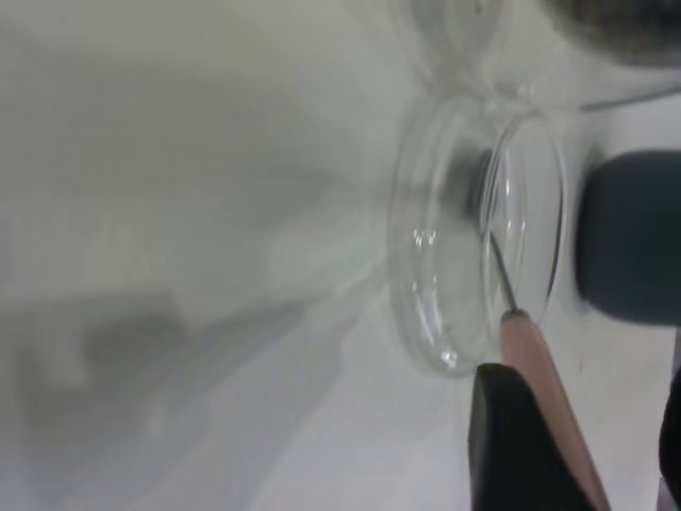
Could you tell me how far apart pixel x=72, y=132 and pixel x=441, y=427 really are? [centimeters] Round it.
Answer: 17 cm
how far away is pixel x=301, y=455 from the camera in this shot
[centimeters] Round it.
Answer: 17 cm
For this image, determine the depth of pixel x=82, y=50. [centimeters] Round it.
Answer: 11 cm
Is pixel x=441, y=427 nearer the camera than pixel x=72, y=132, or is it the reverse?
Answer: Pixel x=72, y=132
